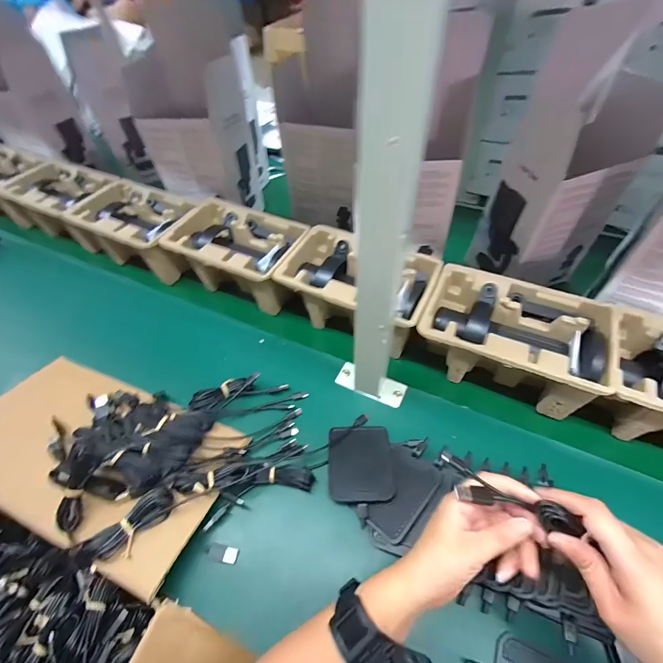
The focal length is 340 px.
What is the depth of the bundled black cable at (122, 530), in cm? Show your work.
Opposite edges: (87, 560), (174, 494)
Real size ≈ 11.8 cm
Size in pixels = √((174 - 87)² + (560 - 494)²) = 109 px
Depth = focal length × real size / size in pixels = 340 × 11.8 / 109 = 36.8 cm
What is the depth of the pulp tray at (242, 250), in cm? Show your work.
Opposite edges: (163, 248), (283, 287)
Real size ≈ 23.0 cm
Size in pixels = √((283 - 163)² + (287 - 248)²) = 126 px
Depth = focal length × real size / size in pixels = 340 × 23.0 / 126 = 62.1 cm
